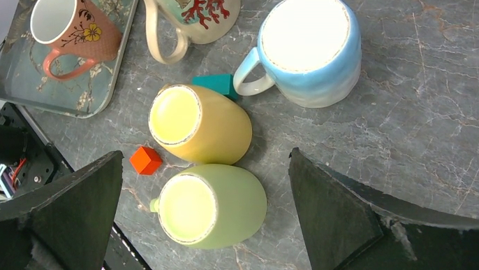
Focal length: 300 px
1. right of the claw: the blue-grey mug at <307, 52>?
yes
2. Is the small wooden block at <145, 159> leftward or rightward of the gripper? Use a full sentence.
To center on the small wooden block at <145, 159>, the arm must translate left.
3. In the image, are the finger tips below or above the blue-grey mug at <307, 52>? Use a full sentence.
The finger tips appear below the blue-grey mug at <307, 52> in the image.
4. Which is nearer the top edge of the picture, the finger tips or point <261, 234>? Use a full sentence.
The finger tips are nearer the top of the picture than point <261, 234>.
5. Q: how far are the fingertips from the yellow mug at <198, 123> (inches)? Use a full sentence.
The distance separating the yellow mug at <198, 123> from the fingertips is 4.4 in.
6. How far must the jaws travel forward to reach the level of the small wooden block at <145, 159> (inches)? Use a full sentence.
Projected onto the approach axis, the distance from the fingertips to the small wooden block at <145, 159> comes to 4.6 in.
